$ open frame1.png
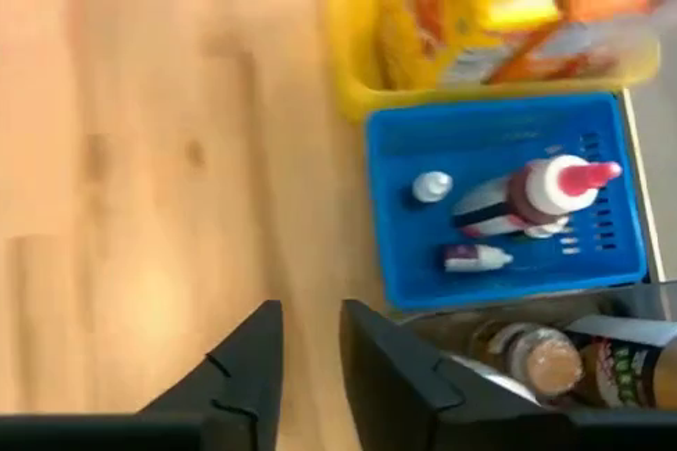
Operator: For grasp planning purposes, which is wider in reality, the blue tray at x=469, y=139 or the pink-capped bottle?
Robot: the blue tray
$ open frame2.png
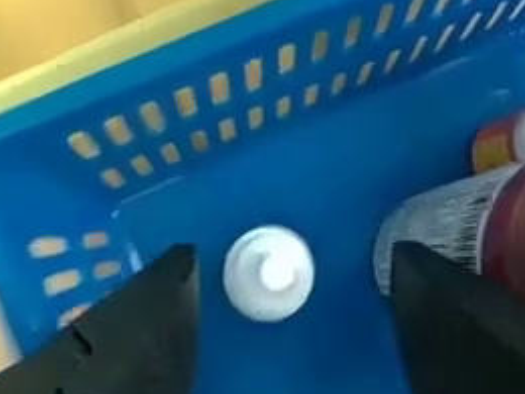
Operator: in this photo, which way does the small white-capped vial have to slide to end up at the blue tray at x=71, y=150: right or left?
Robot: left
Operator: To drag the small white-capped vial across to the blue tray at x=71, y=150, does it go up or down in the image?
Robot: up
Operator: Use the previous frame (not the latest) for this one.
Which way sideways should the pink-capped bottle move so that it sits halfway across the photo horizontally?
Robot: left
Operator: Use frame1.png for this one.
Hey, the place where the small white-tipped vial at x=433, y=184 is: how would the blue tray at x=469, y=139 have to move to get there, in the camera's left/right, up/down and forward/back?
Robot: left 3.4 centimetres / down 3.4 centimetres / back 2.8 centimetres
